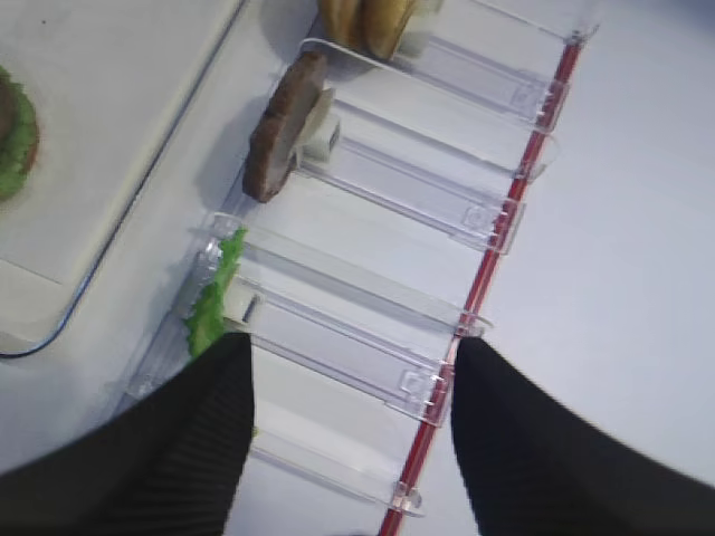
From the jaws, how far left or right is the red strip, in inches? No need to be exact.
right by 5 inches
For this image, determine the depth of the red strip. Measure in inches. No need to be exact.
15 inches
